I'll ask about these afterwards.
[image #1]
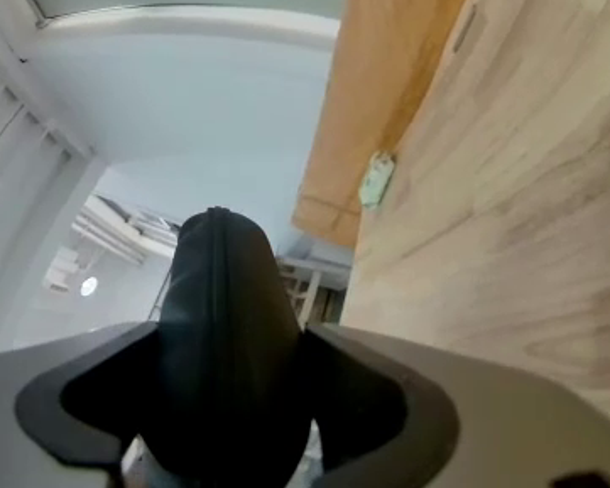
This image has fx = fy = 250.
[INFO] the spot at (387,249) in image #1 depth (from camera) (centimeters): 68.7
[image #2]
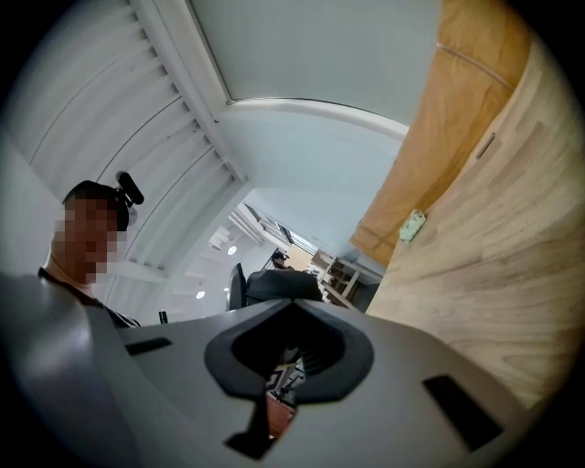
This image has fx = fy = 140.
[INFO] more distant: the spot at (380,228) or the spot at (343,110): spot at (380,228)
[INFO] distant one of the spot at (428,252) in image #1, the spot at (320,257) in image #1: spot at (320,257) in image #1
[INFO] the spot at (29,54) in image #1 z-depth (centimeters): 59.6
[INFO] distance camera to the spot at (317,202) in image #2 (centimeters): 141.2
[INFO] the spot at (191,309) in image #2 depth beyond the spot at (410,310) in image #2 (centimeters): 335.9
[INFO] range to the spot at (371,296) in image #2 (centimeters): 162.1
